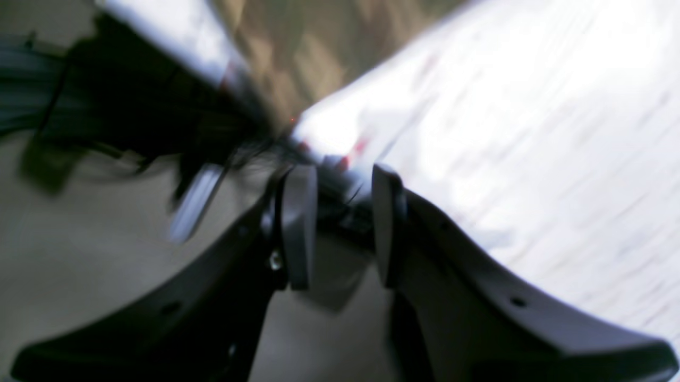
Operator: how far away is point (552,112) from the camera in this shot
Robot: 18.3 cm.
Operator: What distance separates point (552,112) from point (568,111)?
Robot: 1.2 cm.
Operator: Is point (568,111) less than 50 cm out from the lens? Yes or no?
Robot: Yes.
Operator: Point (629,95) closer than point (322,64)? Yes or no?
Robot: No.
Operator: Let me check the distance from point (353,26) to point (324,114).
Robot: 5.0 cm.
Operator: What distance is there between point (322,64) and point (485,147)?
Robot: 11.0 cm.
